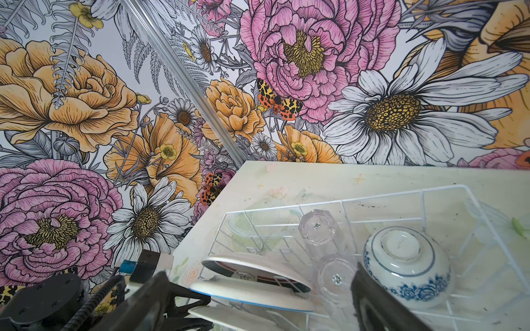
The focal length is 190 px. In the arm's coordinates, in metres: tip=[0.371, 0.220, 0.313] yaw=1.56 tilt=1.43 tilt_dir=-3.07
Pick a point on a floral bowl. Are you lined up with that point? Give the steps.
Floral bowl: pixel (407, 266)
Spot straight below the gripper: below the image
Error right in the image ≈ 0.108 m
Error up in the image ≈ 0.088 m
Image right, in the arm's axes = (cos(yaw), sin(yaw)) = (cos(1.56), sin(1.56)) = (0.011, 1.000)
Image up, in the arm's axes = (-sin(yaw), cos(yaw)) = (-1.000, 0.011)
Move = error right * image right + error up * image up = 0.108 * (0.011, 1.000) + 0.088 * (-1.000, 0.011) = (-0.087, 0.109) m
Goal = tip + move = (0.371, 0.220) + (-0.087, 0.109) = (0.284, 0.329) m
Distance to move = sqrt((-0.087)^2 + 0.109^2) = 0.139 m
Lined up (within 0.02 m)? 0.139 >= 0.02, so no
